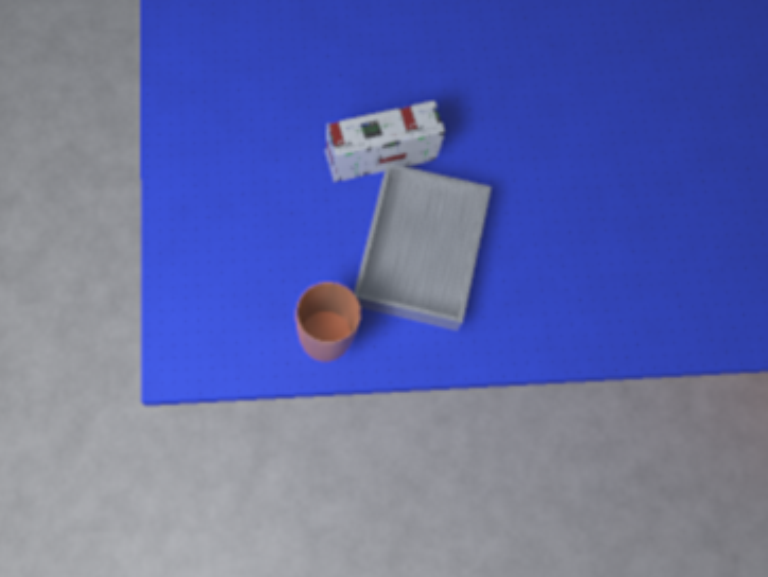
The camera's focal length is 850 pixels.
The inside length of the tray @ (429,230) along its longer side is 19.6 centimetres.
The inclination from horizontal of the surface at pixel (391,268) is 0°.
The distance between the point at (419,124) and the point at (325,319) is 30.1 centimetres.
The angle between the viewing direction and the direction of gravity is 21°.
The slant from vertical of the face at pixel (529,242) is 90°.
